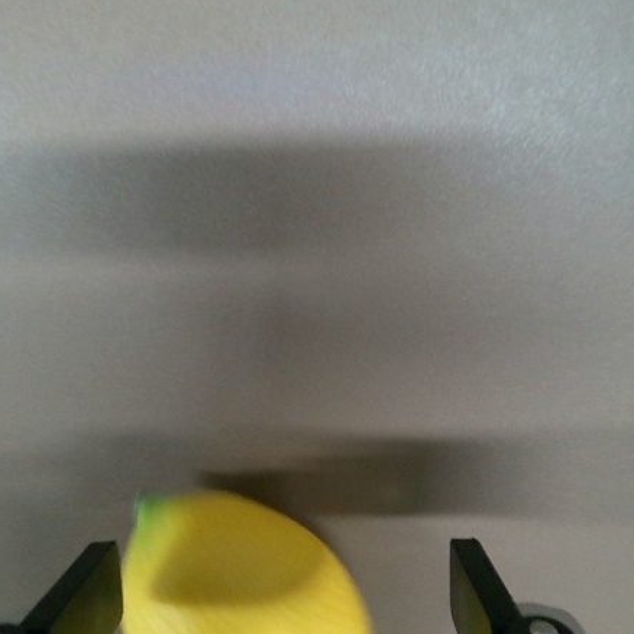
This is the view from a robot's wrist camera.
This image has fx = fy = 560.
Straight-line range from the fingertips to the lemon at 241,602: 2.8 centimeters.
